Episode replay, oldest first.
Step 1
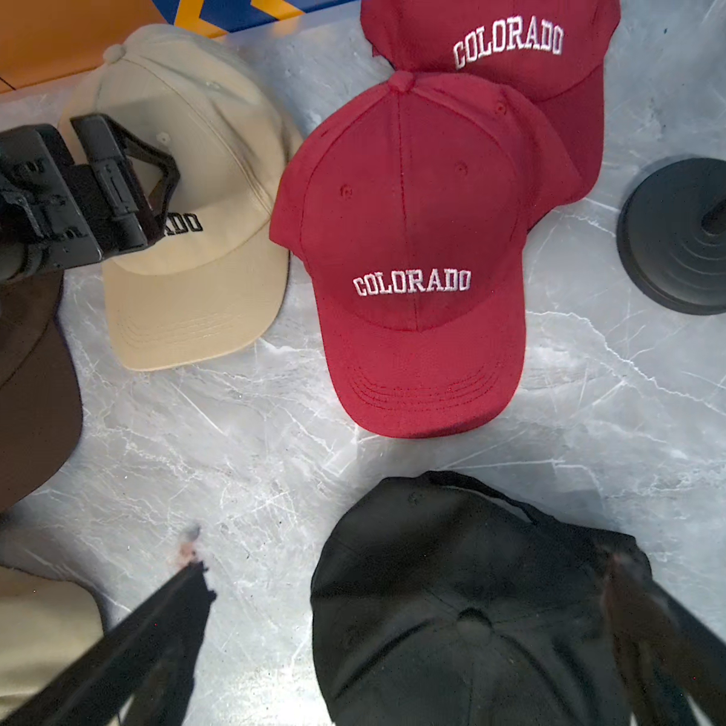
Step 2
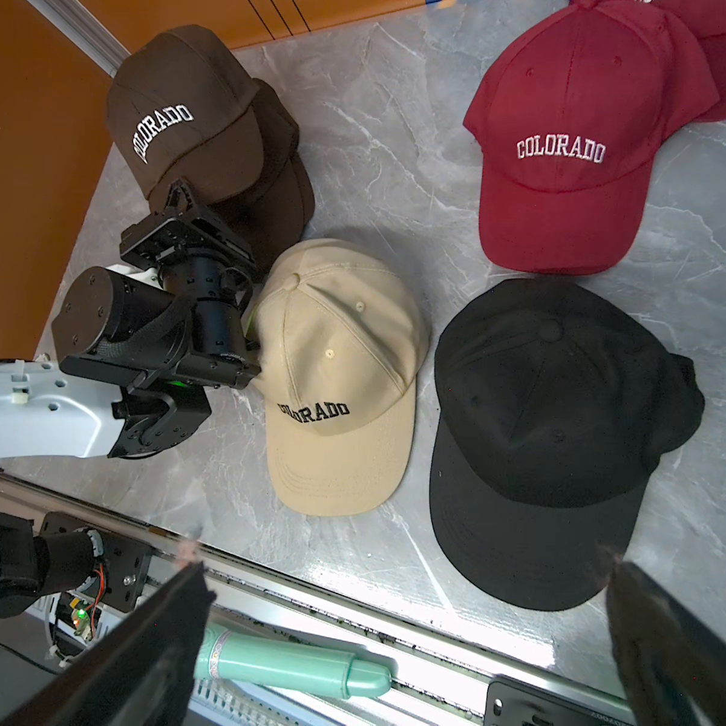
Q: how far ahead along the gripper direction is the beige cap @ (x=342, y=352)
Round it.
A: 0.27 metres
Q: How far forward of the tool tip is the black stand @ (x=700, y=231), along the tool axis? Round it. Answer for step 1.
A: 0.24 metres
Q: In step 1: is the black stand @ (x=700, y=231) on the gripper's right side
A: Yep
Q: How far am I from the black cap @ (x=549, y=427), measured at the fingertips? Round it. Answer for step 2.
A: 0.20 metres
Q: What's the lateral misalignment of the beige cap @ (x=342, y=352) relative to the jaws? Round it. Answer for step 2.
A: Left by 0.06 metres
